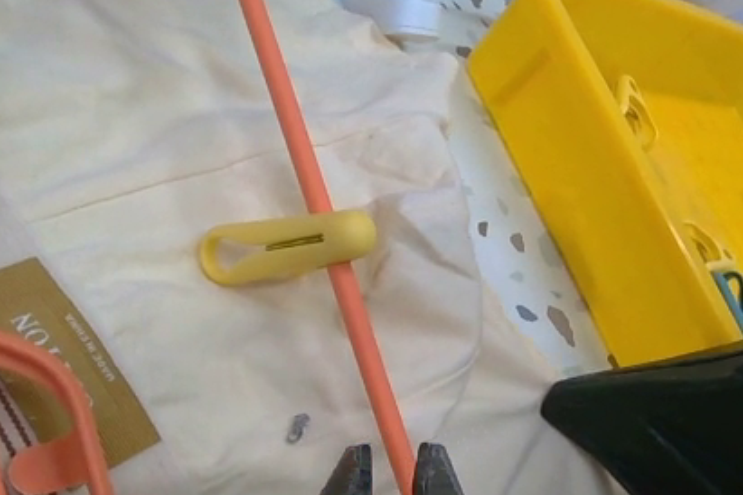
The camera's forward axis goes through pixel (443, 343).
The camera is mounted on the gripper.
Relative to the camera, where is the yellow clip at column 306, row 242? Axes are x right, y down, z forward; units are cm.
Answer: (-3.8, -2.7, 19.2)
